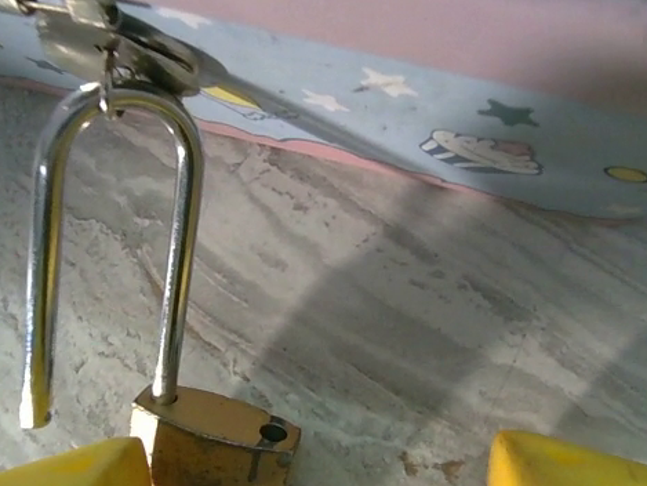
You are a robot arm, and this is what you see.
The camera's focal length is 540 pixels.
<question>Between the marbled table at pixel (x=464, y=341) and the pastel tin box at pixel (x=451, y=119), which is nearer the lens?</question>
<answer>The pastel tin box.</answer>
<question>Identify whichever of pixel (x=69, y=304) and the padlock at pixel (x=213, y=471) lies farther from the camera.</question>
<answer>Pixel (x=69, y=304).</answer>
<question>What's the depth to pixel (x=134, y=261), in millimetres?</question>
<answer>Roughly 115 mm.</answer>
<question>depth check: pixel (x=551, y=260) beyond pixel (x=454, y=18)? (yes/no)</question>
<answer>Yes.</answer>
